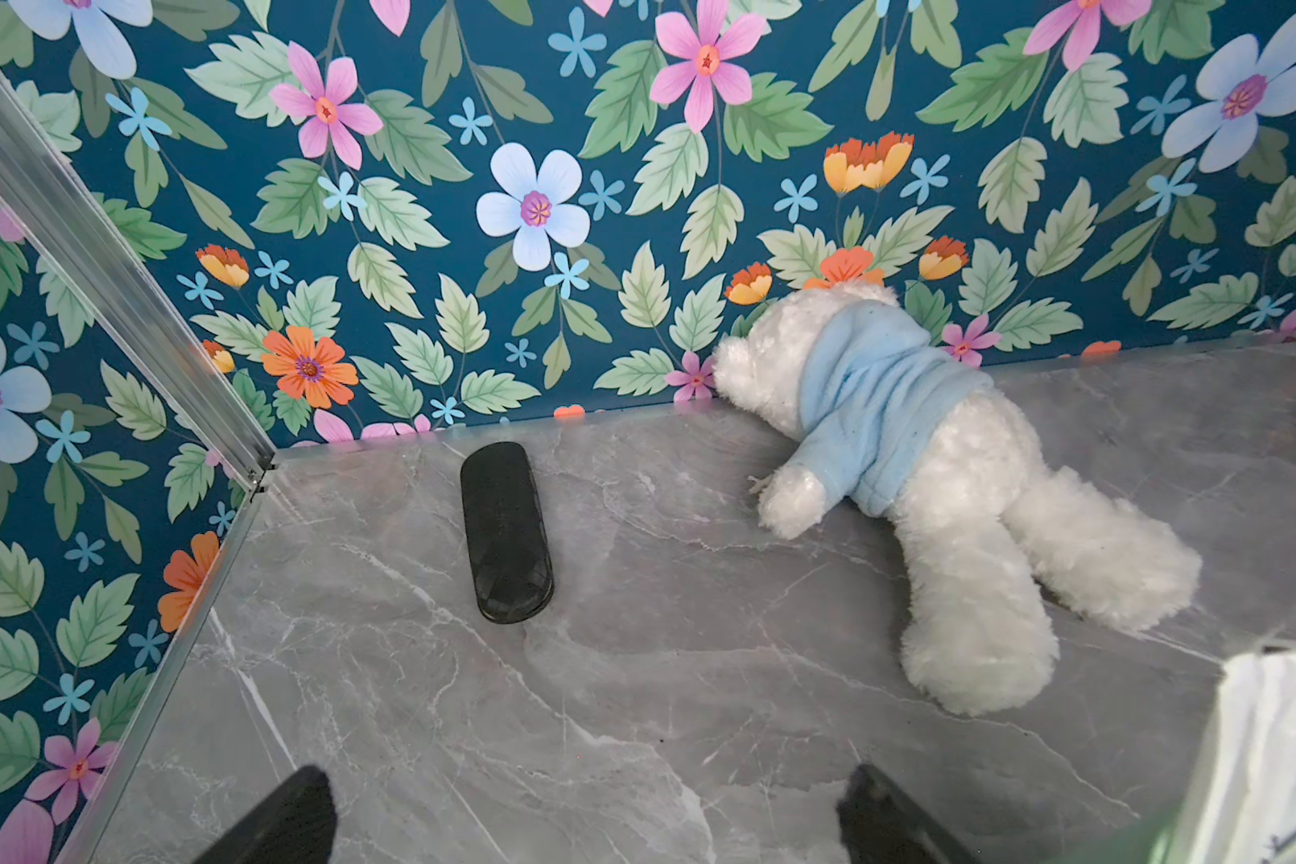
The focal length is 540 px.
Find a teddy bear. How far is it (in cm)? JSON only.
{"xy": [914, 440], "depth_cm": 33.3}
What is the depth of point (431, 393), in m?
0.528
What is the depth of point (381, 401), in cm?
53.4
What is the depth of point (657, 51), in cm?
35.1
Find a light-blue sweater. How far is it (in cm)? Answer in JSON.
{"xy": [881, 387], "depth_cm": 35.3}
